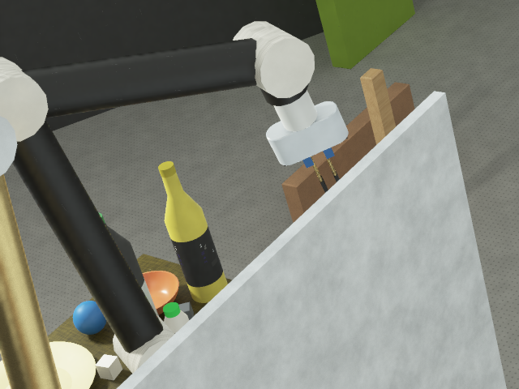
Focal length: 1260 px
is the ball at (88, 318) further away than 5 metres from cam
Options: No | Yes
Answer: No
The cube at (109, 367) is how far from the camera?
Options: 2.33 metres | 1.16 metres
Answer: 2.33 metres
Please report the distance between the lens and the bottle at (191, 239).
Options: 2.40 metres | 4.84 metres | 9.79 metres
Answer: 2.40 metres
At what distance from the camera does the point at (44, 309) appear?
Options: 1.21 metres | 2.17 metres | 3.92 metres
Answer: 3.92 metres
Based on this photo, what's the distance between the bottle at (191, 239) and the cube at (109, 367)?
Options: 0.29 metres | 0.09 metres | 0.16 metres
Answer: 0.29 metres
What's the distance between the ball at (88, 318) and the point at (44, 309)?
Options: 3.20 metres | 14.18 metres | 6.74 metres | 1.52 metres
Answer: 1.52 metres
From the camera, how far is the point at (52, 121)?
Options: 2.85 metres | 4.94 metres
Answer: 4.94 metres
